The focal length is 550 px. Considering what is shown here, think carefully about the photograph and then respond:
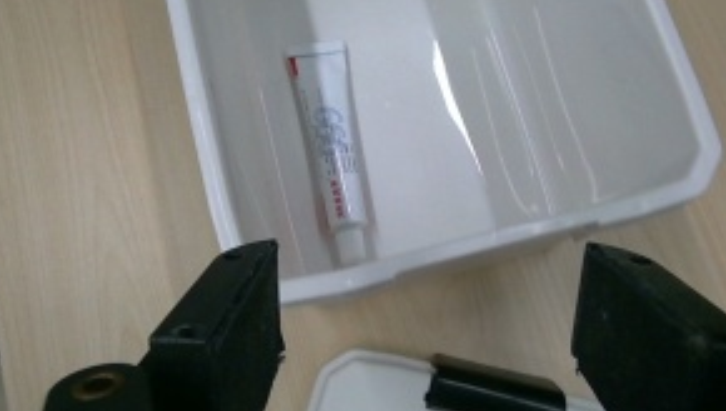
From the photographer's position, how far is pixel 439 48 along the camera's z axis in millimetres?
347

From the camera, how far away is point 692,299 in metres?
0.076

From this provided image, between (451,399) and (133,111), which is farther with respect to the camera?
(133,111)

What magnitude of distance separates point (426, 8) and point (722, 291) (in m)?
0.248

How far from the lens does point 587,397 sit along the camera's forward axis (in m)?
0.291

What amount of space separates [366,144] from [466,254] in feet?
0.528

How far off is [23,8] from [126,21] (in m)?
0.065

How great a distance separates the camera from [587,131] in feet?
1.020

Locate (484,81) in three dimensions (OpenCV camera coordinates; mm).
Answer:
(75, -76, 341)

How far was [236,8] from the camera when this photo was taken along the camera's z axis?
0.349m

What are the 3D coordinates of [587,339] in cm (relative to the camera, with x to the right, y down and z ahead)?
(4.0, 2.4, 9.6)

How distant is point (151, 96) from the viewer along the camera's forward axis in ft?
1.104

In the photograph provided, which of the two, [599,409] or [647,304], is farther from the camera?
[599,409]

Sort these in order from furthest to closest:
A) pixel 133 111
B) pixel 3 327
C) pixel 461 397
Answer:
pixel 133 111 → pixel 3 327 → pixel 461 397

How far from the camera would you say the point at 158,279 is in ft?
1.004

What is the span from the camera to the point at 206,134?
189 mm

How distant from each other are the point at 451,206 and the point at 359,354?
101mm

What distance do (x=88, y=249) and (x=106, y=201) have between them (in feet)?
0.095

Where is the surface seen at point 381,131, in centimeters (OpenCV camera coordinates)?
(1.2, -4.4, 33.1)

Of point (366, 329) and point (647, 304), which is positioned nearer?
point (647, 304)

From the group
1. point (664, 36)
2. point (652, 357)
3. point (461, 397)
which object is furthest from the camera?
point (461, 397)

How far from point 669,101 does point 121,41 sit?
12.12 inches

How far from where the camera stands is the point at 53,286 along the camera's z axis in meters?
0.304
